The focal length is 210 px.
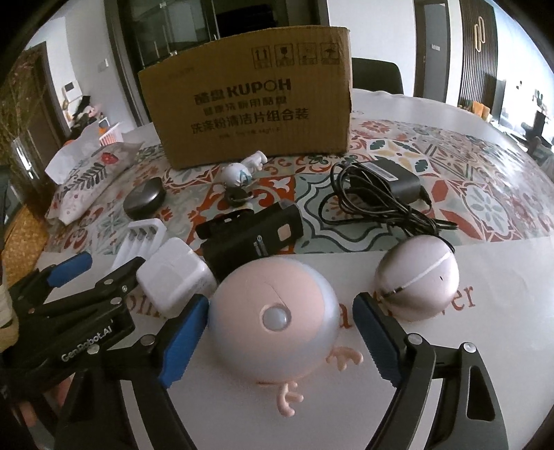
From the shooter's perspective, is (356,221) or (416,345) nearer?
(416,345)

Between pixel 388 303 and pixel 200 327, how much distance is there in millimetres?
101

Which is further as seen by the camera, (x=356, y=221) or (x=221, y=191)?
(x=221, y=191)

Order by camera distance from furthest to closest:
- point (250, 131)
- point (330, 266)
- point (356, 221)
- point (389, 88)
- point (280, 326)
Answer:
point (389, 88) > point (250, 131) > point (356, 221) > point (330, 266) > point (280, 326)

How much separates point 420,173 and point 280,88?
179 mm

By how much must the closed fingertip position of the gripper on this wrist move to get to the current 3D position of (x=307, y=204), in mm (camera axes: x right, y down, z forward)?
(22, -66, 55)

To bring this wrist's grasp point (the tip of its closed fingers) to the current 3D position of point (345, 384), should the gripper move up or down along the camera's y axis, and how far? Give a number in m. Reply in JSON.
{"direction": "down", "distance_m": 0.043}

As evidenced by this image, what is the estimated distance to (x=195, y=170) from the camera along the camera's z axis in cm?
25.2

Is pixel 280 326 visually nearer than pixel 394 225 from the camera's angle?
Yes

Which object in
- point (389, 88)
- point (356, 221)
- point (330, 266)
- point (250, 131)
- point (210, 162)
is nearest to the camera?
point (330, 266)

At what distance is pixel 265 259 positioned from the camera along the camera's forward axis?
0.117 metres

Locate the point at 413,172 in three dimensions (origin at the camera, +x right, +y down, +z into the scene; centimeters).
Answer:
(15.3, -7.6, 20.3)

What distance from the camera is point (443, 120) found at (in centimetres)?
33.7

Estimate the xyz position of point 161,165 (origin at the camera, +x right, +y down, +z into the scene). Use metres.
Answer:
(-0.187, -0.115, 0.287)

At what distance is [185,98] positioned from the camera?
0.177 m

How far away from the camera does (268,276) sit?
0.343 feet

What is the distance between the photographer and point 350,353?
99 millimetres

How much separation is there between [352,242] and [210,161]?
0.638 ft

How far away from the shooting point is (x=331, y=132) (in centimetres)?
20.1

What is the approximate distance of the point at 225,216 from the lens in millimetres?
163

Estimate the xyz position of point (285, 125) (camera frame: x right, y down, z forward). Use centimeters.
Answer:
(0.5, -11.7, 20.0)

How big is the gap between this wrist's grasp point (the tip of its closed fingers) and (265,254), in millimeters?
33

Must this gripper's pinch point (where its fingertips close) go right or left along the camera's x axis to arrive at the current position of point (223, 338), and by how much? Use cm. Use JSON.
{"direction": "left", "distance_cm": 2.8}

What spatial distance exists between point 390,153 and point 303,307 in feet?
0.780

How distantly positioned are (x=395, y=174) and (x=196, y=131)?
21.2cm

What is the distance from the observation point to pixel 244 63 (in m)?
0.148

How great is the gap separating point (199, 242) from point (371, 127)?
0.307 metres
